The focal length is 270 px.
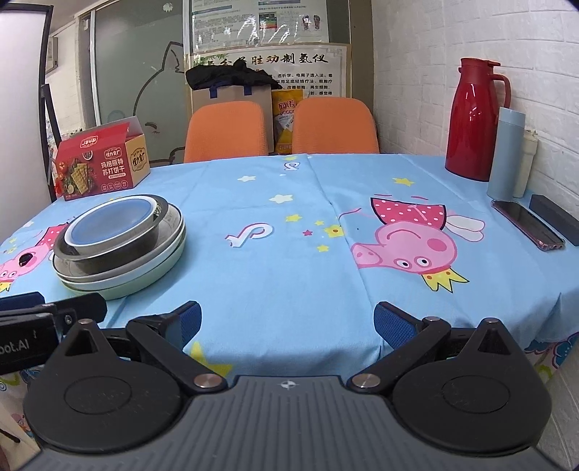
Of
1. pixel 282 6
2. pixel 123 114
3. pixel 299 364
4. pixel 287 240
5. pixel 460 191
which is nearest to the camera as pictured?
pixel 299 364

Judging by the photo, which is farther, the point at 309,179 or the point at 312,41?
the point at 312,41

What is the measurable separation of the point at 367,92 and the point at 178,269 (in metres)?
1.549

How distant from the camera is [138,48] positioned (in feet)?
3.982

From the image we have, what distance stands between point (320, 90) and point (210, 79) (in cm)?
62.9

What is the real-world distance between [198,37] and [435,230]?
1.623m

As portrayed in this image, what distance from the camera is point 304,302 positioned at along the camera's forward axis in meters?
0.232

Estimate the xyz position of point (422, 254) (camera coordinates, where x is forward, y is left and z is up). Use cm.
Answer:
(28.4, -15.3, -2.1)

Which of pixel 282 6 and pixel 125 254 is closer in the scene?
pixel 125 254

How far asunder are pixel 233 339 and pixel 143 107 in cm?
177.5

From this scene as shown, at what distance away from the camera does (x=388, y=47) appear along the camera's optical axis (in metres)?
1.058

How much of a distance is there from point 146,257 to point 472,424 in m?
0.260

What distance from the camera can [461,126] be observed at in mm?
506

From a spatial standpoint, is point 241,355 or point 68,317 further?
point 241,355

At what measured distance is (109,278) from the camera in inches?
8.17

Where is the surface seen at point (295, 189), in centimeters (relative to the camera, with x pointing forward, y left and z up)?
(46.7, -1.1, 8.1)

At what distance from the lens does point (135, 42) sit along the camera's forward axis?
1187 millimetres

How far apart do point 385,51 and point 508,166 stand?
1.105m

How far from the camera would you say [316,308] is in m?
0.224

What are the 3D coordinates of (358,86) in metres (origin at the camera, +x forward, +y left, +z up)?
(1.387, -0.408, 0.881)

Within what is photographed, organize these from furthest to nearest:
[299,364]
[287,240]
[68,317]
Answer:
[287,240] → [299,364] → [68,317]

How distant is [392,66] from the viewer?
41.74 inches

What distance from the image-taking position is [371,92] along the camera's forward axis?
1.400m
